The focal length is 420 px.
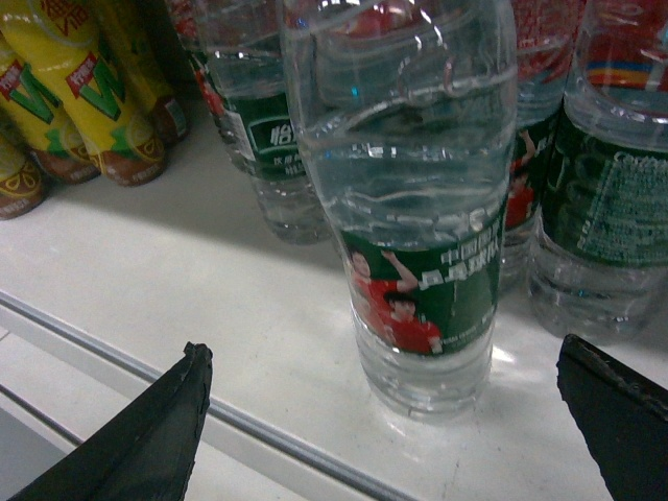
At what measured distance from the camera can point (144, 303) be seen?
294 mm

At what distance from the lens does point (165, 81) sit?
0.420 metres

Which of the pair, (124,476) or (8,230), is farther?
(8,230)

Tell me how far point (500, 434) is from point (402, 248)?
13.1 centimetres

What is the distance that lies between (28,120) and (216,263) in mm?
245

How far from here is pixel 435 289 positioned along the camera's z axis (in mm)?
119

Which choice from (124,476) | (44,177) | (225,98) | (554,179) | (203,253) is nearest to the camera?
(124,476)

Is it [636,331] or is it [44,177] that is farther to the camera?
[44,177]

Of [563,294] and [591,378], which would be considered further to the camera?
[563,294]

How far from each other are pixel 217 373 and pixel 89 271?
0.166 metres

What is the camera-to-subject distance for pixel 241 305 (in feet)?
0.909

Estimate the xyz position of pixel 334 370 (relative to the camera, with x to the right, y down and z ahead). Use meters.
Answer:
(-0.004, 0.061, 0.231)

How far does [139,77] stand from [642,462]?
44.7 cm

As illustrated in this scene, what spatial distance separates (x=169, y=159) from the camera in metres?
0.434

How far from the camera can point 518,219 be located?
19.4 centimetres

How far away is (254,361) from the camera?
0.798 feet

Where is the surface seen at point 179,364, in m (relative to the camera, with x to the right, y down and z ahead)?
(-0.035, 0.023, 0.090)

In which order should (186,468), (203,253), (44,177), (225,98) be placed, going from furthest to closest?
(44,177), (203,253), (225,98), (186,468)

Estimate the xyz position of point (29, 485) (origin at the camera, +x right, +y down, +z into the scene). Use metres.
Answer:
(-0.045, 0.032, 0.059)

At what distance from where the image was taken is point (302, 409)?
0.712 feet

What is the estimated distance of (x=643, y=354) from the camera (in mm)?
207

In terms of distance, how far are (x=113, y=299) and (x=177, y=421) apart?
25.9cm

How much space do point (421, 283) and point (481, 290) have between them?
0.92 inches
